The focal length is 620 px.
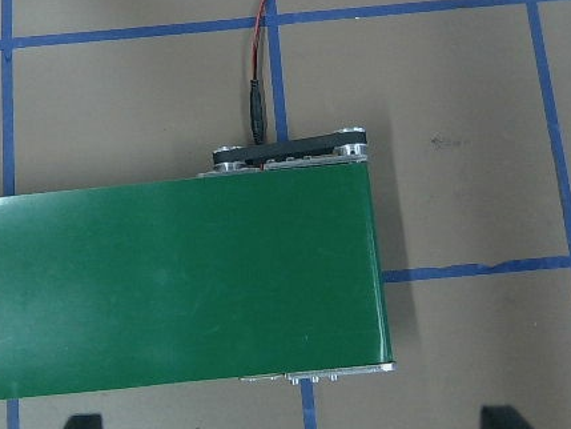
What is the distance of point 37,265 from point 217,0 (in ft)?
0.909

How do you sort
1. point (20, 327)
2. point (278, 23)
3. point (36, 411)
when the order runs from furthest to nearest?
point (278, 23)
point (36, 411)
point (20, 327)

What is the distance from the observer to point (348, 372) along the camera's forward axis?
44.7 cm

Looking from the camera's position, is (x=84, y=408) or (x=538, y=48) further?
(x=538, y=48)

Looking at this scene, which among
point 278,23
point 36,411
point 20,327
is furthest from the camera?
point 278,23

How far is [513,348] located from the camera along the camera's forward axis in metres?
0.524

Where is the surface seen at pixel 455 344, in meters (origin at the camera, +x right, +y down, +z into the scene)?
(0.140, 0.107, 0.522)

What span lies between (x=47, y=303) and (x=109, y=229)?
6.9 cm

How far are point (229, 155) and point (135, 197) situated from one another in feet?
0.265

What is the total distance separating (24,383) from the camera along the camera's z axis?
428 millimetres

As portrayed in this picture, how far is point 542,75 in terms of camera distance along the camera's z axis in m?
0.551

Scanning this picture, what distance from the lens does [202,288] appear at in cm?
44.5

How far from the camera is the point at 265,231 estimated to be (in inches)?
17.80

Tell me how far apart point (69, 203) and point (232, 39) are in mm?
206

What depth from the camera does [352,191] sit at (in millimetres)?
459

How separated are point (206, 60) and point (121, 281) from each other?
8.35 inches

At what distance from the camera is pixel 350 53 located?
1.780ft

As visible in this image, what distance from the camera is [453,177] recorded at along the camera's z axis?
53.7 centimetres

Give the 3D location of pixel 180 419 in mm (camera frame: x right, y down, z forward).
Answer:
(-86, 166, 502)

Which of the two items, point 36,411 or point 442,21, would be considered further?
point 442,21

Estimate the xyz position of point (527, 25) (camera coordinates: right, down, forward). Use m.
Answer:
(0.214, -0.167, 0.555)

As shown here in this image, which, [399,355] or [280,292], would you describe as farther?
[399,355]
